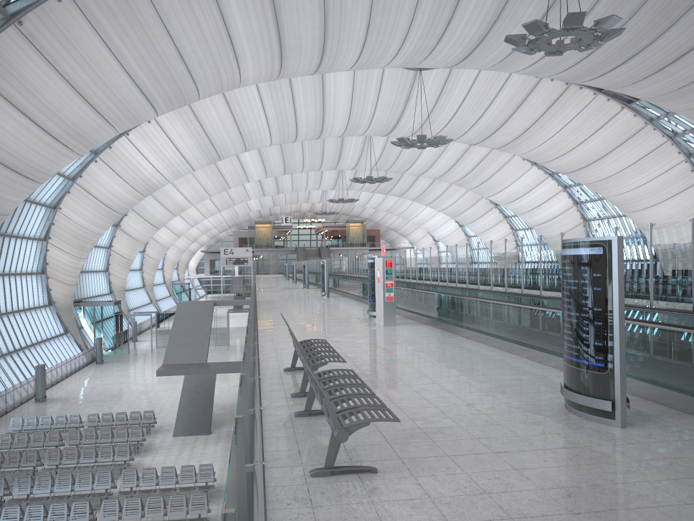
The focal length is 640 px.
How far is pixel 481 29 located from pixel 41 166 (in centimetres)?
2049

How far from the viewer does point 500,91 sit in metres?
43.9

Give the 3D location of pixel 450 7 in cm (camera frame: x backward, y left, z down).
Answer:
(-2714, -441, -1076)

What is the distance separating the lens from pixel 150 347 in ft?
174

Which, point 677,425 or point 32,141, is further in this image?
point 32,141

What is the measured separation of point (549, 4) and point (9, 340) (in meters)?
32.4

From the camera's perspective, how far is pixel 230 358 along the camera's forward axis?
46.0 metres

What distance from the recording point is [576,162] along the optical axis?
50.2 metres

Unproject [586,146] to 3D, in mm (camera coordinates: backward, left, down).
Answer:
(-48016, -18113, -8579)

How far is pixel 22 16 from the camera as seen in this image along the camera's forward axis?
2171 cm

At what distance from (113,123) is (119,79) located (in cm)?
330

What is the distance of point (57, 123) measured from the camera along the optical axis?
85.6ft

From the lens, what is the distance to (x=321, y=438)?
6.07 meters

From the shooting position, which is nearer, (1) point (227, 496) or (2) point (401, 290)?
(1) point (227, 496)

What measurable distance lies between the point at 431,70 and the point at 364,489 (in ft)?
132

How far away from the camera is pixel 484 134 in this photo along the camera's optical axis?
49.2m

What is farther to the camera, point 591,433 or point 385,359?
point 385,359

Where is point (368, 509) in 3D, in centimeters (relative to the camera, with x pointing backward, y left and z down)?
(-427, -15, 168)

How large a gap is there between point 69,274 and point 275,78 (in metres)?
23.0

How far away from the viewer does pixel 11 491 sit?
1810cm

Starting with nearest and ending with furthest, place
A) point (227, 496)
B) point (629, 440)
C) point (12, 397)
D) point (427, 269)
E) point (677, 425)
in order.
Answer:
point (227, 496)
point (629, 440)
point (677, 425)
point (427, 269)
point (12, 397)

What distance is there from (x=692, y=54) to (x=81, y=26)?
26737mm

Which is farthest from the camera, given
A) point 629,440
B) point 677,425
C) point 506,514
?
point 677,425
